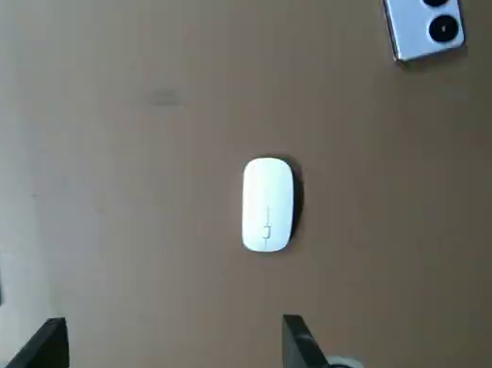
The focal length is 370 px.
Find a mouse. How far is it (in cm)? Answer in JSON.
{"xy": [268, 202], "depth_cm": 41.8}
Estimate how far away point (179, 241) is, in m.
0.447
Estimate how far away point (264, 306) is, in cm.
45.2
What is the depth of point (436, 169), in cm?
42.9
